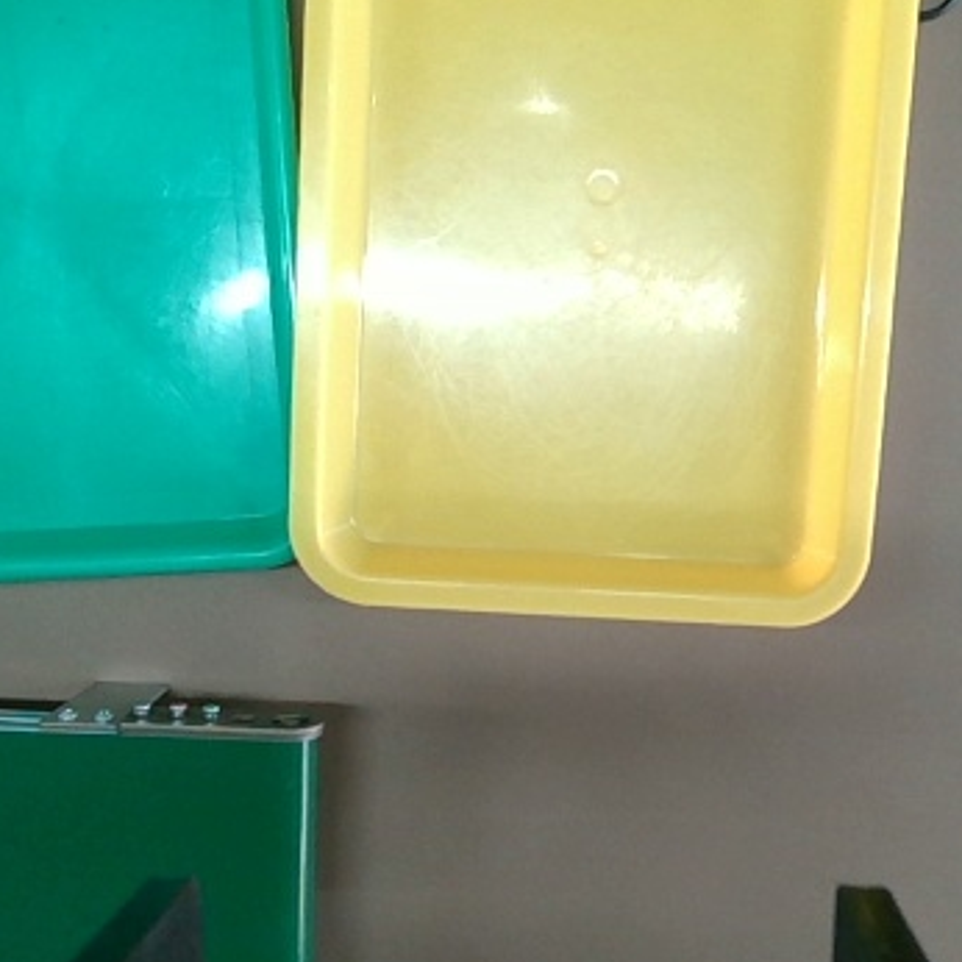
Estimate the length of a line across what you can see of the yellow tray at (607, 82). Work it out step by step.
Real size ≈ 26.5 cm
Edges: (300, 215), (897, 247)
Size in pixels = sqrt((897 - 300)^2 + (247 - 215)^2) = 598 px
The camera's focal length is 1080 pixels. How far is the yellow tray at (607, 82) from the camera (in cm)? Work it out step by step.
Distance = focal length * real size / size in pixels = 1080 * 26.5 / 598 = 47.9 cm
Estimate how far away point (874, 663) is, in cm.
53.2
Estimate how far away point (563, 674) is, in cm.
52.5
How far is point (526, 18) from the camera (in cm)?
48.7
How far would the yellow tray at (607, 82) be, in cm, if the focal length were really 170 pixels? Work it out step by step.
Distance = focal length * real size / size in pixels = 170 * 26.5 / 598 = 7.5 cm
